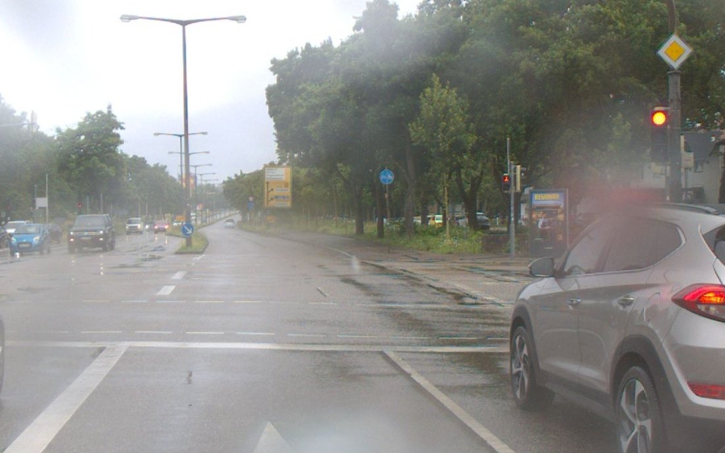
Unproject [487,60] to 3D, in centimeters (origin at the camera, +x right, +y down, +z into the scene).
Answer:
(594, -756, 5153)

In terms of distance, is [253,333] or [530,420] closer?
[530,420]

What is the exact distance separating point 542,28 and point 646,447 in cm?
4771

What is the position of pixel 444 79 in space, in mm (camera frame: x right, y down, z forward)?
(3991, -6889, 52737)

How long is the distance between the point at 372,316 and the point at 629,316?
11.7 metres

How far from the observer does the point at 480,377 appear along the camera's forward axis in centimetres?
1076

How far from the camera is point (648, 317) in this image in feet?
20.2

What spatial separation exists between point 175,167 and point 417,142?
35.7 feet

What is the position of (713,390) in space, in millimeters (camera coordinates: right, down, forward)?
(1860, 833, 5849)

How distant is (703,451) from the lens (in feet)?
18.6

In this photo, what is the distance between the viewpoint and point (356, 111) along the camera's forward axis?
178ft

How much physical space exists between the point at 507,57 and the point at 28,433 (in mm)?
45951

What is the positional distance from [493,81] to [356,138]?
7482 millimetres

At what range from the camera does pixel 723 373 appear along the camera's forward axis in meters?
5.82

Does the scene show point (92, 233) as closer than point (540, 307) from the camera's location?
No

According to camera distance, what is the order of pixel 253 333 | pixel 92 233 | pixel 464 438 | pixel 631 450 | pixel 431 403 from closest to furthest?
pixel 631 450, pixel 464 438, pixel 431 403, pixel 253 333, pixel 92 233

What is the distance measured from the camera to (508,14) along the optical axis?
50865 millimetres

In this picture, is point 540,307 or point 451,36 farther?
point 451,36

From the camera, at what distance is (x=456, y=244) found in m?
44.9

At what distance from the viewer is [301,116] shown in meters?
63.9

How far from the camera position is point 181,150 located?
153ft

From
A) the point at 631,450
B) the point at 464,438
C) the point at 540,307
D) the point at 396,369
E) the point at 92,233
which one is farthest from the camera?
the point at 92,233

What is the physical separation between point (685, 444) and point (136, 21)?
43270mm
